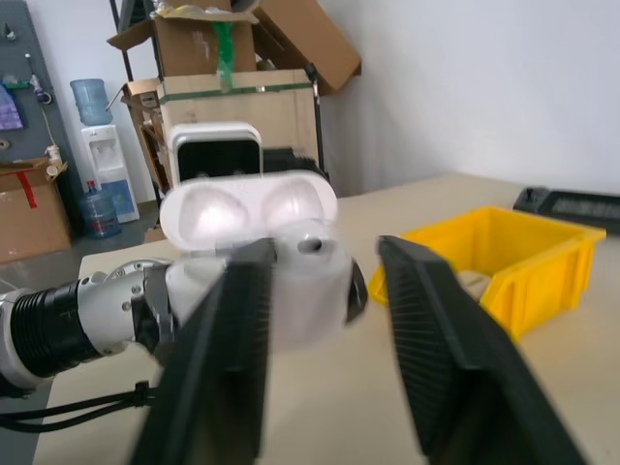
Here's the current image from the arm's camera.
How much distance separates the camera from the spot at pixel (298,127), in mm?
1099 mm
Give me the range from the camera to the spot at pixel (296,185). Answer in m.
0.150 m
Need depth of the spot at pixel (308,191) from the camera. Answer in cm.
14.9 cm
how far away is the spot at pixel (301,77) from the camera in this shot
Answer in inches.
41.5 in
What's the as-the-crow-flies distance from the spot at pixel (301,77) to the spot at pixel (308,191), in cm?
99.6 cm
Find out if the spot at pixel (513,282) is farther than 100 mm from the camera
yes
